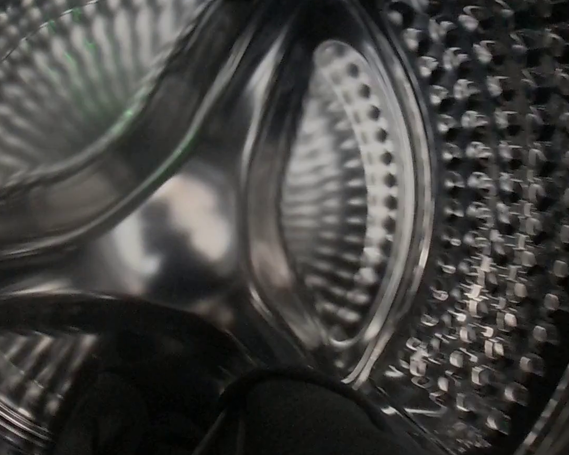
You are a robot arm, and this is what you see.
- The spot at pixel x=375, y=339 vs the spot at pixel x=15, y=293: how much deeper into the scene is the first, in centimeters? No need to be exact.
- 16 cm
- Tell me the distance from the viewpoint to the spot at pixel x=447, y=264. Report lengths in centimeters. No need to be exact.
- 25 cm
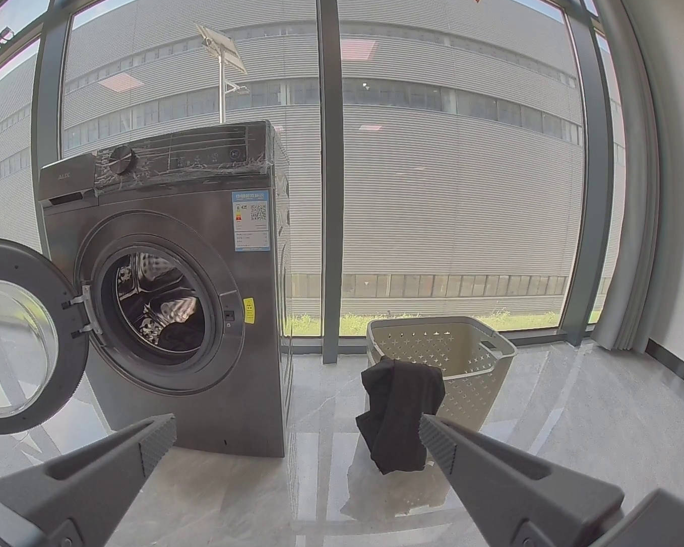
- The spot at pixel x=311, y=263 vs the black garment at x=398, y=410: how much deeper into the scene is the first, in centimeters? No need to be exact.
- 58 cm
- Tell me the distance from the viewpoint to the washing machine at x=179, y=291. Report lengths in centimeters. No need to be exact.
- 64 cm
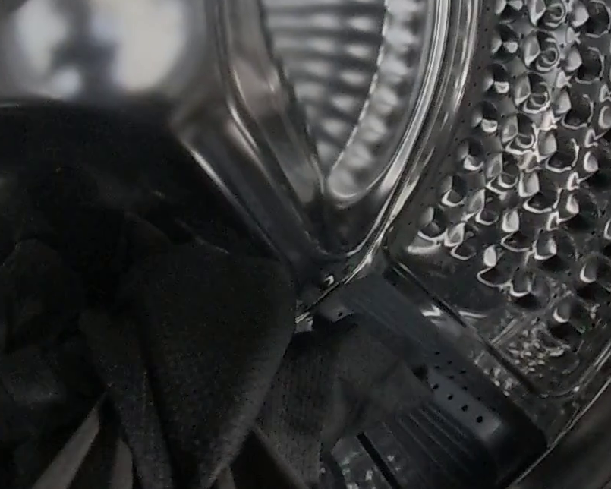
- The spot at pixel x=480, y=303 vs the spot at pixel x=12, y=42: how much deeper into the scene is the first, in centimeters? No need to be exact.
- 17 cm
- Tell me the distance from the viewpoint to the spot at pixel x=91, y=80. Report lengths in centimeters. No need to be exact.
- 14 cm
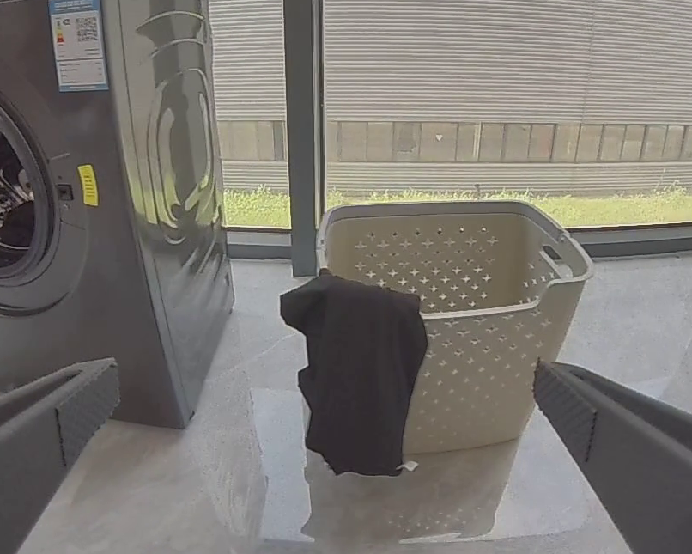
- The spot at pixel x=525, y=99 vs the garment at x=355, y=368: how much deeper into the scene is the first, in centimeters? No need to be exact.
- 45 cm
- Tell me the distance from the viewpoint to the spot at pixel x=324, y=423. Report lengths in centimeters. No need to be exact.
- 60 cm
